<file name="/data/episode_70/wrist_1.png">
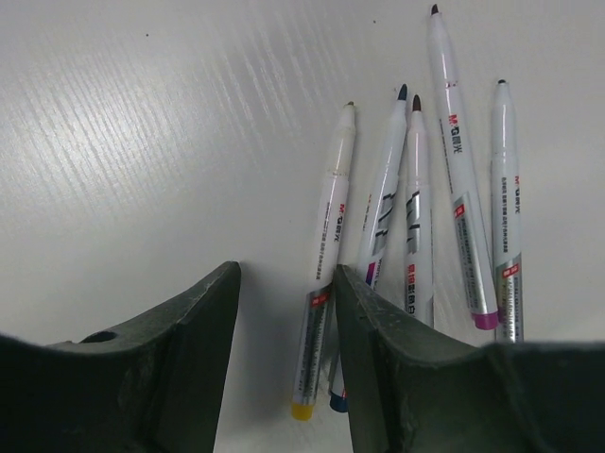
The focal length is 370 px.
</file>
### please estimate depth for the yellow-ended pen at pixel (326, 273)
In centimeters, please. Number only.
15.1

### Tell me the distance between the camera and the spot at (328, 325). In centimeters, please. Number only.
15.2

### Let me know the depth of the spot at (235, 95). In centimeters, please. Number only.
14.4

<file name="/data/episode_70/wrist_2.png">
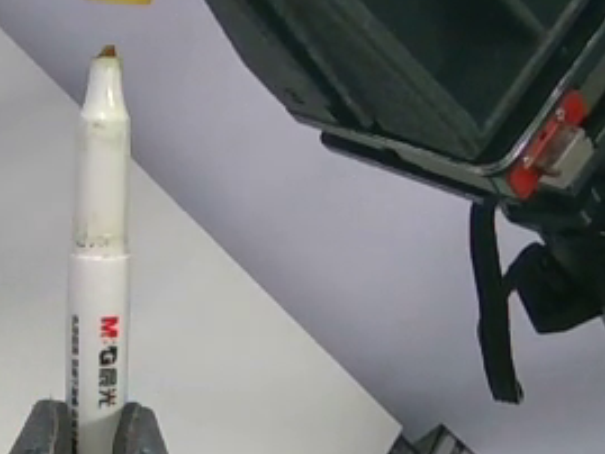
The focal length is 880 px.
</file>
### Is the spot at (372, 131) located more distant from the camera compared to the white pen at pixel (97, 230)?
Yes

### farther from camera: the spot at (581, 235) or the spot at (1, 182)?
spot at (1, 182)

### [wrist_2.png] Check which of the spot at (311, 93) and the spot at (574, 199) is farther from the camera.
spot at (574, 199)

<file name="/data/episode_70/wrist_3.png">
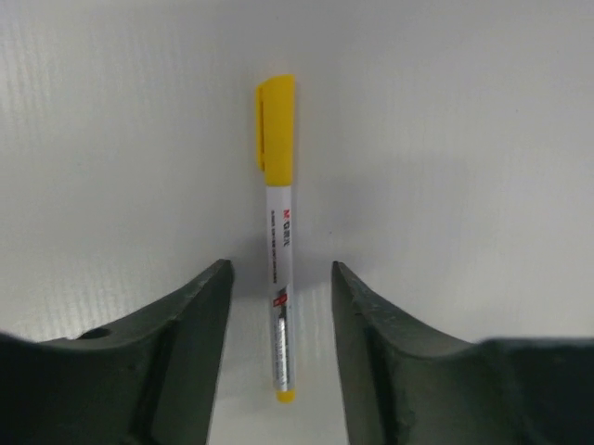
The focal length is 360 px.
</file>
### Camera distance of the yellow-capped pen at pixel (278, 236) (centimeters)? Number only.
14.9

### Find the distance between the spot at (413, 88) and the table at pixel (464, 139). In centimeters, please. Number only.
3.6

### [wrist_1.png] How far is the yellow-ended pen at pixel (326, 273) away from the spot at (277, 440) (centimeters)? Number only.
7.5

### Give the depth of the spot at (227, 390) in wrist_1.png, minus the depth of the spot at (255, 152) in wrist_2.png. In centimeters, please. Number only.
-59.7

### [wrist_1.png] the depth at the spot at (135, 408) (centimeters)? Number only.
6.1

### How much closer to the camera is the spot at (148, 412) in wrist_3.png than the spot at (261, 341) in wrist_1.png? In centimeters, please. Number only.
8.4

